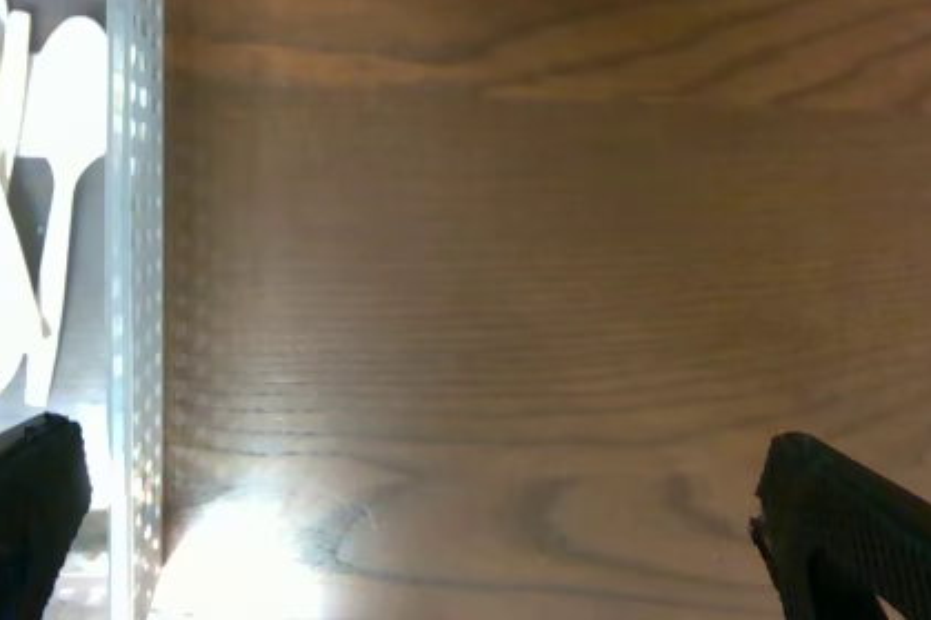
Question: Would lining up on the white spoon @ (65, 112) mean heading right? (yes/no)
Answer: no

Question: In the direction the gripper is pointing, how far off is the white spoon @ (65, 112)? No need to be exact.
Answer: approx. 0.23 m

